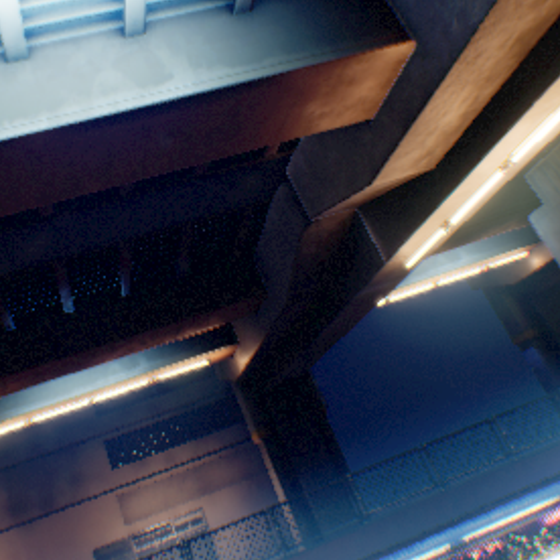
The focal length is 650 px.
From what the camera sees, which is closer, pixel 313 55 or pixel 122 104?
pixel 122 104

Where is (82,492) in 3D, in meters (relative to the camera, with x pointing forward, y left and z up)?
(36.73, 11.25, -11.67)

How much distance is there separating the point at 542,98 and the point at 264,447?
70.9ft

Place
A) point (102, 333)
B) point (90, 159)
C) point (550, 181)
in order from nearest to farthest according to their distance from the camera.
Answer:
point (90, 159)
point (102, 333)
point (550, 181)

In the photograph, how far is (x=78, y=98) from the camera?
8472 millimetres

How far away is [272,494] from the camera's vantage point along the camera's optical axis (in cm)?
3927

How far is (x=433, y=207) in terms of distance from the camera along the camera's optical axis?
13.8m

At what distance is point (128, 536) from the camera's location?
36761 mm

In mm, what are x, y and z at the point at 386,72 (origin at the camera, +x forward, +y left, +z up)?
(10699, -1686, 3446)

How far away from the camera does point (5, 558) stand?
3471cm

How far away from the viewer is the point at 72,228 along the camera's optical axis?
52.2 feet

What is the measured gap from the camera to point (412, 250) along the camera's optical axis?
16184mm

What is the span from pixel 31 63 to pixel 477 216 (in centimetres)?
1758

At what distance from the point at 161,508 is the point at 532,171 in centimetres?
2658

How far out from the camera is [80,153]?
29.7ft

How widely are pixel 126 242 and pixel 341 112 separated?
7.37 m

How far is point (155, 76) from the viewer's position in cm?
889

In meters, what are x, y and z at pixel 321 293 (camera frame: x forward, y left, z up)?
(19.45, -1.06, -0.27)

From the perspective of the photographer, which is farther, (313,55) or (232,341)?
(232,341)

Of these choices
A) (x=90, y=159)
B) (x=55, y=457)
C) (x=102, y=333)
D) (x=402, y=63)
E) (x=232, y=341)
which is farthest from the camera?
(x=55, y=457)

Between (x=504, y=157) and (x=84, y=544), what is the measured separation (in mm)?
32229

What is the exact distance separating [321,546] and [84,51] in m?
14.8

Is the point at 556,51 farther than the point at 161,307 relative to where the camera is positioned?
No
